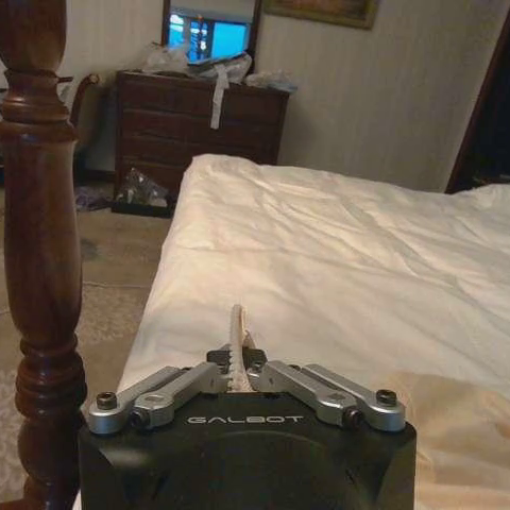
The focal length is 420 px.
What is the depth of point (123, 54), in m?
3.20
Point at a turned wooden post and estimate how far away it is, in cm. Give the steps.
Location: (36, 138)
Edges: (6, 255), (79, 250)
Size in the image = sqrt((79 - 6)**2 + (255 - 250)**2) = 73 px
Real size ~ 8.8 cm
Depth = focal length * real size / size in the image = 420 * 8.8 / 73 = 50.6 cm
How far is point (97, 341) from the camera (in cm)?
151.0
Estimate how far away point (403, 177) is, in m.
3.60
